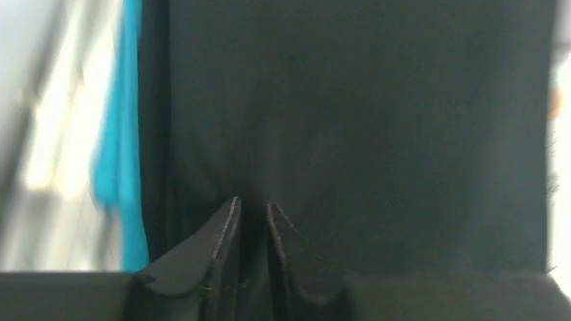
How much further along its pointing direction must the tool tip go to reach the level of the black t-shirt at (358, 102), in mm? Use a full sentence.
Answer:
Moving straight along its axis, the tool tip reaches the level of the black t-shirt at (358, 102) after 69 mm.
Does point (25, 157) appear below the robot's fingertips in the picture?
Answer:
No.
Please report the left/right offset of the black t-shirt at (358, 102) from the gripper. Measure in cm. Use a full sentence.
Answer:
The horizontal offset in the image from the tool tip to the black t-shirt at (358, 102) is 5.5 cm to the right.
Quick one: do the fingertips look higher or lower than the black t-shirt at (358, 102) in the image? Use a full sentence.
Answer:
The fingertips are lower in the image.
